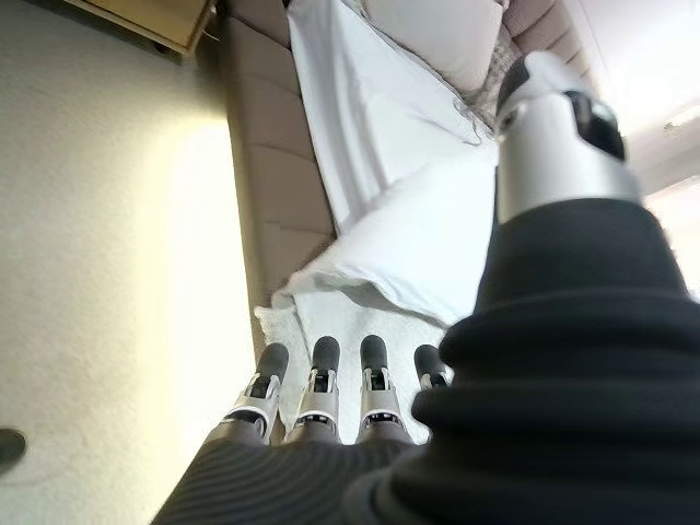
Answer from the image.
The distance from the camera to the surface at (223, 336) is 0.674 metres.
By my estimate, the surface at (59, 478) is 0.447 metres from the camera.
The surface at (293, 130) lies at roughly 0.762 metres from the camera.
